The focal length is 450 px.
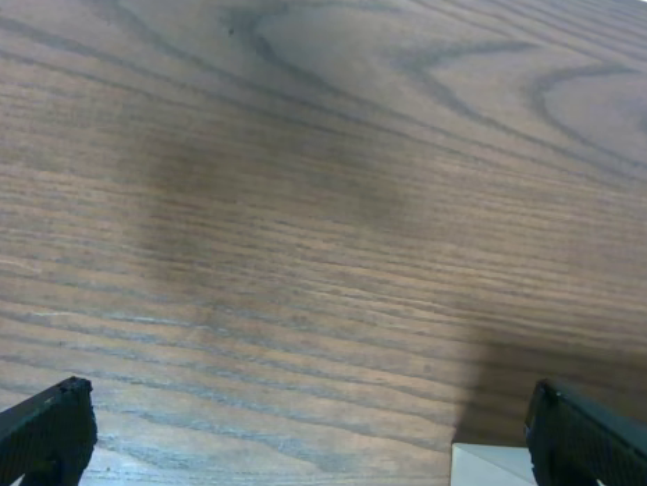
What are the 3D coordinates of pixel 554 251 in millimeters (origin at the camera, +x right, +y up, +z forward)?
(150, -5, 300)

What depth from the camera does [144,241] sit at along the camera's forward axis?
23.2cm

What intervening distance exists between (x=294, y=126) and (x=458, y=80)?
0.119 metres

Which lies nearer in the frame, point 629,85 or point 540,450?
point 540,450

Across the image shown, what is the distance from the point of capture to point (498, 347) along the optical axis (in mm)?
278

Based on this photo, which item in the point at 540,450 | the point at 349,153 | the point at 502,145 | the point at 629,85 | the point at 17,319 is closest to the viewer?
the point at 540,450

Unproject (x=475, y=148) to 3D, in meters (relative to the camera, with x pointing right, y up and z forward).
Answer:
(0.098, 0.061, 0.296)

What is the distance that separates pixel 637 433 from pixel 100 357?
0.716 feet

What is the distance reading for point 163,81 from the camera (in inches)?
9.78

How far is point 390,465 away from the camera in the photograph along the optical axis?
0.248m

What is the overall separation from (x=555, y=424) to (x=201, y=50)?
0.252m

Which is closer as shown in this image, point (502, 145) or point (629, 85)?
point (502, 145)

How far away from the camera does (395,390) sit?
25.6 centimetres

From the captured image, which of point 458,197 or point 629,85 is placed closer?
point 458,197

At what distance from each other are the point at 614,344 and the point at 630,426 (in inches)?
10.64

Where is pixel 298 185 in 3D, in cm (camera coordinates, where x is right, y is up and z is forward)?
(-1.5, 3.3, 26.0)

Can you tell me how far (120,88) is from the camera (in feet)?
0.792

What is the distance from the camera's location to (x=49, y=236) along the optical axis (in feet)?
0.723

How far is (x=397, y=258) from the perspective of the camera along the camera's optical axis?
26.9 cm

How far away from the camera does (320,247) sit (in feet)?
0.845

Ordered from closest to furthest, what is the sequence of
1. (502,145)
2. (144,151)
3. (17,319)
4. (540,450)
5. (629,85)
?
1. (540,450)
2. (17,319)
3. (144,151)
4. (502,145)
5. (629,85)

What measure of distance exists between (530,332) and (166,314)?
0.218 meters

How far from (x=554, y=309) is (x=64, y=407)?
288 mm
